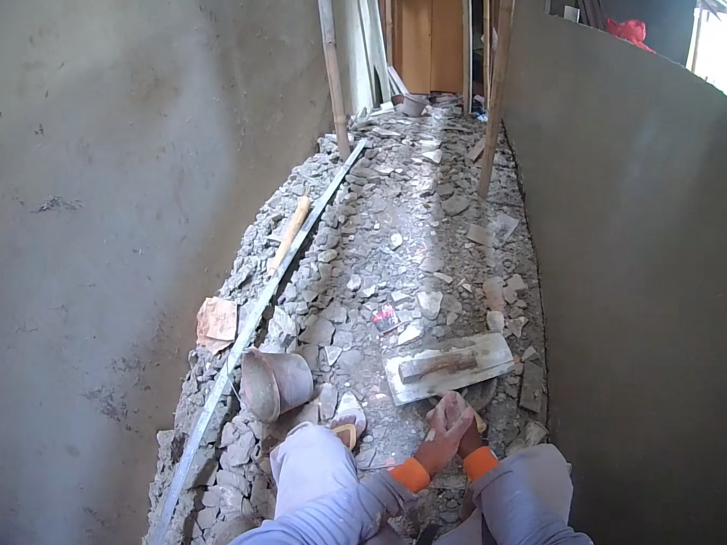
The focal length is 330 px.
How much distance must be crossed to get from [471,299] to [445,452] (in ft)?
3.018

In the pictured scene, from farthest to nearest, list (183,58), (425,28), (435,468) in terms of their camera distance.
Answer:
(425,28) > (183,58) > (435,468)

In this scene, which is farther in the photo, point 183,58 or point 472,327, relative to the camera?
point 472,327

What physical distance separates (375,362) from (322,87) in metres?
1.700

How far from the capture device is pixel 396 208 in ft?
5.205

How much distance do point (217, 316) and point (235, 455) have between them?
0.498 meters

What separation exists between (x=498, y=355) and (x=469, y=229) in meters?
0.753

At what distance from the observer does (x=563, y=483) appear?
1.359 feet

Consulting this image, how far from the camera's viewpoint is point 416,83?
132.50 inches

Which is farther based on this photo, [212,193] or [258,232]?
[258,232]

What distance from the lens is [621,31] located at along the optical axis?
111.0 centimetres

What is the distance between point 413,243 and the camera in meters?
1.451

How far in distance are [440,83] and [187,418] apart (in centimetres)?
405.1

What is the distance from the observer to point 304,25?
1.431m

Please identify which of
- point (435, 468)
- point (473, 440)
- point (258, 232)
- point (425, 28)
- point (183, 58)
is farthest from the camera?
point (425, 28)

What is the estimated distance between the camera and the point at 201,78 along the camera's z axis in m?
0.905

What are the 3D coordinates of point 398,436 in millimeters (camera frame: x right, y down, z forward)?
(102, 522, 956)

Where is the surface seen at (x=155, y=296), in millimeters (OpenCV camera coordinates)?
(-662, 78, 892)

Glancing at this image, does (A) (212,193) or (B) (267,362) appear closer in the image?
(B) (267,362)

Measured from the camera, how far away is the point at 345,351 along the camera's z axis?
111.8 cm

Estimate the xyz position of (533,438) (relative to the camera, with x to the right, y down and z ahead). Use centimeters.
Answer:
(52.4, 53.0, 84.3)

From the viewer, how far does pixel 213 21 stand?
0.840m

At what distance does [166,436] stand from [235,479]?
0.267m
